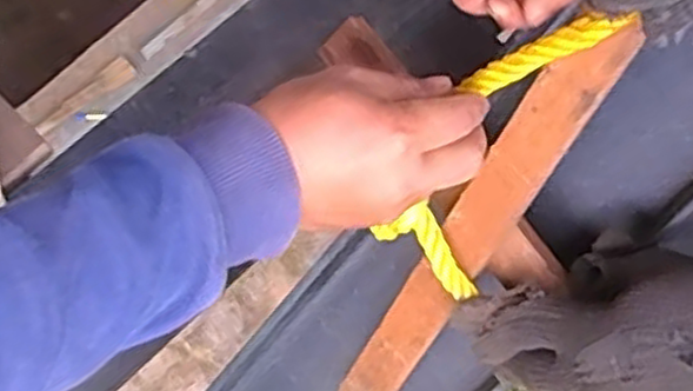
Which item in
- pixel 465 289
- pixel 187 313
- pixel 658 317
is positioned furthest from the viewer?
pixel 465 289

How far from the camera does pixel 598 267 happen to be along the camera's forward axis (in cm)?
48.8

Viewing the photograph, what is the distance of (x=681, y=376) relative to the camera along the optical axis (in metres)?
0.43

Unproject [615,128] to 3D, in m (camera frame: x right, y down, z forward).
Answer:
(0.172, -0.042, 0.536)

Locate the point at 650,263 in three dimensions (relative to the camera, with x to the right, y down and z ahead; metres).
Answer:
(0.169, 0.038, 0.468)

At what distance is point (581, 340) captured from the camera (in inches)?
17.76

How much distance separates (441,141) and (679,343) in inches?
6.27

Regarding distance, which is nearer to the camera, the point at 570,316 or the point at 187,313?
the point at 187,313

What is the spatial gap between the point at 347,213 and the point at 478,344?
133 millimetres

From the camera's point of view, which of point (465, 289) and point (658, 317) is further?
point (465, 289)

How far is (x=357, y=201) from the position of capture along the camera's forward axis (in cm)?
41.3

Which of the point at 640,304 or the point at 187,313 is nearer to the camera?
the point at 187,313

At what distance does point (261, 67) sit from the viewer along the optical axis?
25.19 inches

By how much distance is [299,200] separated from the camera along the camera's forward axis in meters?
0.41

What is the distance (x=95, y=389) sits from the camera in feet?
2.50

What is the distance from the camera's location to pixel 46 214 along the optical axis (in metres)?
0.34

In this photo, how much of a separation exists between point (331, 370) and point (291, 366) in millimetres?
34

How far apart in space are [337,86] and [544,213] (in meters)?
0.22

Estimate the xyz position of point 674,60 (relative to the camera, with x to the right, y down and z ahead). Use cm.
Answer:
(20.2, -8.3, 51.4)

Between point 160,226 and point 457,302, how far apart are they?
0.703 ft

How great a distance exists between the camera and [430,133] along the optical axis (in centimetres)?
40.4

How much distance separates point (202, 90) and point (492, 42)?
220 millimetres

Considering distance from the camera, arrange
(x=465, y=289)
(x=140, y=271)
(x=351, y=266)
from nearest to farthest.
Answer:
(x=140, y=271) → (x=465, y=289) → (x=351, y=266)
